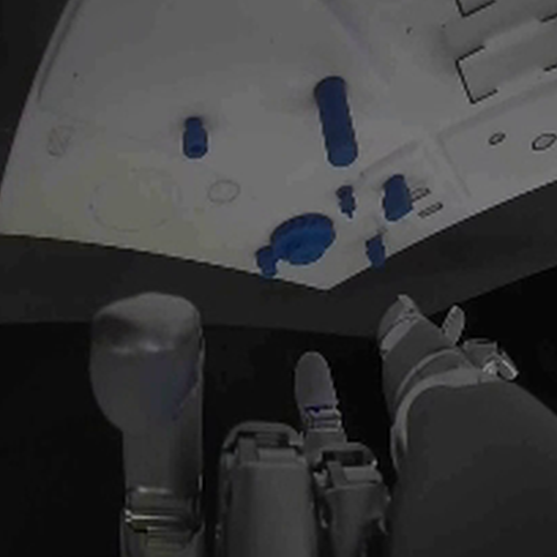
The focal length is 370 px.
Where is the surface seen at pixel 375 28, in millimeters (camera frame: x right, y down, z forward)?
(42, -108, 182)

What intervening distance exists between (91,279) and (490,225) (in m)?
0.44

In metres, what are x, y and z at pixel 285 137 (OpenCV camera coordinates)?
(0.001, -0.069, 0.230)

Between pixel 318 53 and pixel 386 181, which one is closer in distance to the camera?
pixel 318 53

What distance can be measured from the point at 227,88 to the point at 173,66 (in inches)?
1.18

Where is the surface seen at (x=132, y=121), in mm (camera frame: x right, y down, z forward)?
(-77, -67, 189)

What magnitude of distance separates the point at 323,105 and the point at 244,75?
0.04 metres

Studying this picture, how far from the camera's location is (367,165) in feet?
0.94

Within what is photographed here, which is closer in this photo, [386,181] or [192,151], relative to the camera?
[192,151]

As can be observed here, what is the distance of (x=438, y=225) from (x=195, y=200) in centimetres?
26.0

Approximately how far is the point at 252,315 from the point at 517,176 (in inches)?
14.54

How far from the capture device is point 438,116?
244 millimetres

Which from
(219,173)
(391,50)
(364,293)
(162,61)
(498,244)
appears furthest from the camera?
(364,293)

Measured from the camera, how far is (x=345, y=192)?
0.31 meters

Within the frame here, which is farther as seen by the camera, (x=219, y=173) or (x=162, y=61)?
(x=219, y=173)

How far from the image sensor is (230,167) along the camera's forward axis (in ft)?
0.80

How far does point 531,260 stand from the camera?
567 mm

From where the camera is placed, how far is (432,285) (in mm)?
606

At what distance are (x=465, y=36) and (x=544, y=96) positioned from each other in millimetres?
101

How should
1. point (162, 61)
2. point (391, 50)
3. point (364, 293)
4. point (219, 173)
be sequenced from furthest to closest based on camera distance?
point (364, 293) → point (219, 173) → point (391, 50) → point (162, 61)

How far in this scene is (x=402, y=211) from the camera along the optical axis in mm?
287

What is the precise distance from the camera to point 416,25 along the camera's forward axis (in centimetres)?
18.1

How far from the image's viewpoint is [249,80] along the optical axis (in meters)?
0.19
